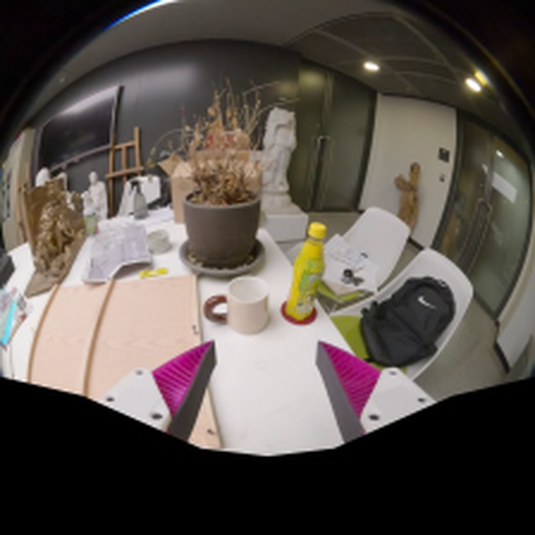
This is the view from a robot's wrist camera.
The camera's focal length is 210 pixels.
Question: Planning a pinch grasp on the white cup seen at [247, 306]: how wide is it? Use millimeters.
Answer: 125 mm

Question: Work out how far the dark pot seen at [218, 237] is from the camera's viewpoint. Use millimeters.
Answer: 528 mm

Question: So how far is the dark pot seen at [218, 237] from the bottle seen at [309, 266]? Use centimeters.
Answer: 25.7 cm

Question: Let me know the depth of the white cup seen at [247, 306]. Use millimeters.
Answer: 391 mm

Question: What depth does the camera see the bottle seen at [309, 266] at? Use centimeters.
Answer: 39.4 cm

